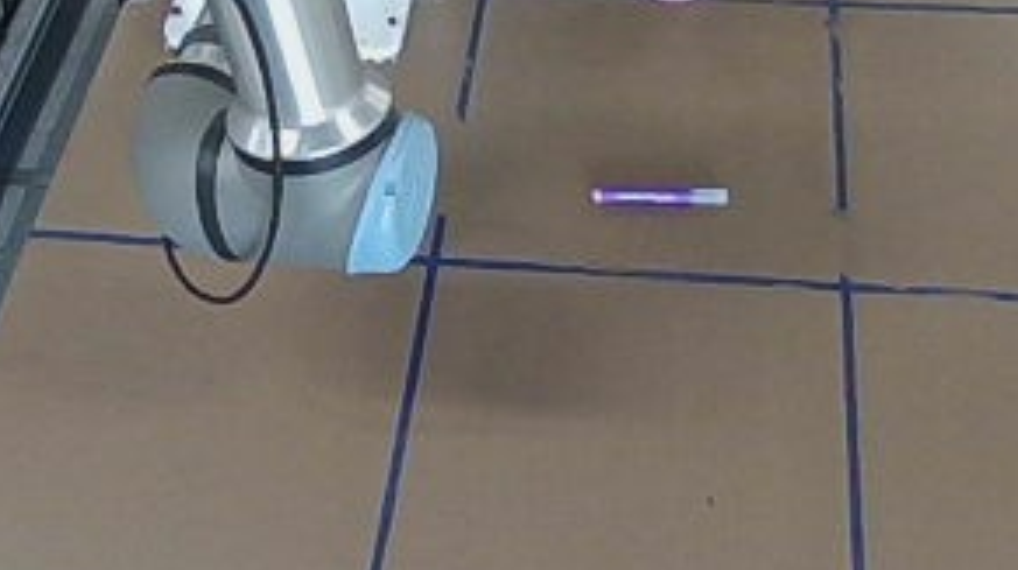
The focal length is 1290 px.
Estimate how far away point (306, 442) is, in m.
1.14
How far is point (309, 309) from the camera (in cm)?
122.3
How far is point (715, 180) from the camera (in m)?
1.32
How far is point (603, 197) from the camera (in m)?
1.30
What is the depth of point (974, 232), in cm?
127.9
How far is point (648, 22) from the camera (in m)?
1.45
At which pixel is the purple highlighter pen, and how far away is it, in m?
(610, 194), 1.293 m
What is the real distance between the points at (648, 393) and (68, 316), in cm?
55.2
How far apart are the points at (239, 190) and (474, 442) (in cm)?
34.3
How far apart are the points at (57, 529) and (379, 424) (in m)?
0.28
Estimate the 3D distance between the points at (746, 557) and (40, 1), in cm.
207.2
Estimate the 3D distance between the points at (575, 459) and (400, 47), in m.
0.55
